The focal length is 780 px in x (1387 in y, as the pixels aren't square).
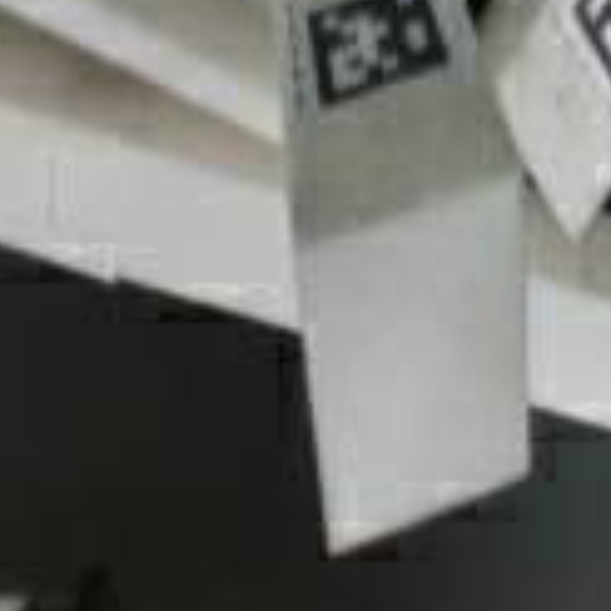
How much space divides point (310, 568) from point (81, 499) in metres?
0.071

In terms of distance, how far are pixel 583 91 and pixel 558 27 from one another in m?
0.011

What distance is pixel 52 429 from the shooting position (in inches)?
9.72

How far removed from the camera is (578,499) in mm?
236

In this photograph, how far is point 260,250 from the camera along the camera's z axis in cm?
19.0

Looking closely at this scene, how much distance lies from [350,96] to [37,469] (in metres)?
0.168

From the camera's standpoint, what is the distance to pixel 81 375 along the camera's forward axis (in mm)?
240

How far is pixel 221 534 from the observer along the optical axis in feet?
0.830

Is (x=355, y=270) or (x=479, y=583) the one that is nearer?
(x=355, y=270)

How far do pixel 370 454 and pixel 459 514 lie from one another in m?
0.141

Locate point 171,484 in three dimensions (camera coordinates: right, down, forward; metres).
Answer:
(-0.040, 0.031, 0.249)

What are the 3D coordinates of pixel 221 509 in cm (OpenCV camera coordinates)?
(-2.6, 3.5, 25.0)

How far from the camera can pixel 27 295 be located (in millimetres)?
234

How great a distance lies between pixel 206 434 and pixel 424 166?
151mm

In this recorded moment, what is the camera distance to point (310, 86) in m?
0.118

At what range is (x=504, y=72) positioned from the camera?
17.2 centimetres

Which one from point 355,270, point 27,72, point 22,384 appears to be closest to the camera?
point 355,270

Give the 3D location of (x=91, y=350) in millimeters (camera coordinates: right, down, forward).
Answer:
(-61, 7, 237)

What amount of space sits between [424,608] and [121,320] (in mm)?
107

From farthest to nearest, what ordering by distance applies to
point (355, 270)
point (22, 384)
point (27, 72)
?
point (22, 384) → point (27, 72) → point (355, 270)

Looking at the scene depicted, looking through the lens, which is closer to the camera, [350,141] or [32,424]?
[350,141]

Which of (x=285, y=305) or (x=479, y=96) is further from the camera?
(x=285, y=305)

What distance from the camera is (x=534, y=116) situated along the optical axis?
0.569 ft
